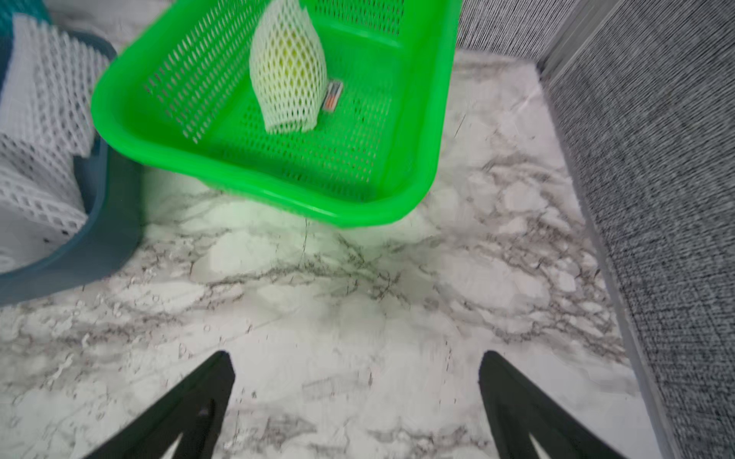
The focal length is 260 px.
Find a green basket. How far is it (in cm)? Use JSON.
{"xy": [278, 194], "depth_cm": 17.7}
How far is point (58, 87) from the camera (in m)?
0.231
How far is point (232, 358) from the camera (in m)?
0.216
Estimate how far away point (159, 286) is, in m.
0.232
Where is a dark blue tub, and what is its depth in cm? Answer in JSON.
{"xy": [99, 246], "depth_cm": 19.6}
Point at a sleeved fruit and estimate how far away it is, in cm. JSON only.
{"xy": [287, 65], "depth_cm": 26.6}
